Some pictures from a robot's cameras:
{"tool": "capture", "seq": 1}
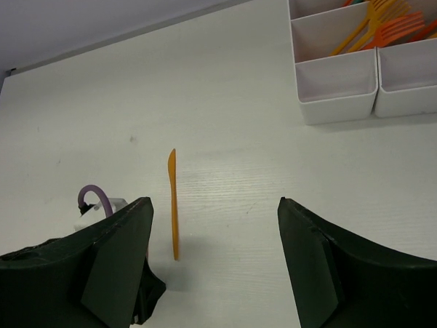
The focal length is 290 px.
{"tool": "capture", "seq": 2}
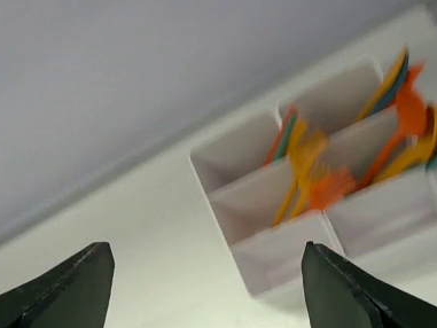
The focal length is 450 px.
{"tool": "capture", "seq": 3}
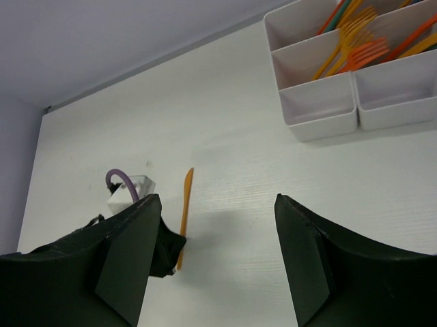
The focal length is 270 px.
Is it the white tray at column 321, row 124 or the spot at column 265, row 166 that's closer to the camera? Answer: The white tray at column 321, row 124.
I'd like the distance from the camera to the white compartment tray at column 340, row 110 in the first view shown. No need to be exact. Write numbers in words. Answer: Three hundred eighty-four millimetres.
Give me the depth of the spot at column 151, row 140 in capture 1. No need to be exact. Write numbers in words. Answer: Five hundred thirty-four millimetres.
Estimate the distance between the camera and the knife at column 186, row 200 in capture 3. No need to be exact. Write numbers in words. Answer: Five hundred nine millimetres.
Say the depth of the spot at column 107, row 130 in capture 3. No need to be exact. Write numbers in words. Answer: Six hundred ninety-six millimetres.
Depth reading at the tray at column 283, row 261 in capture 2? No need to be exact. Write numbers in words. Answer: Four hundred seventy-six millimetres.
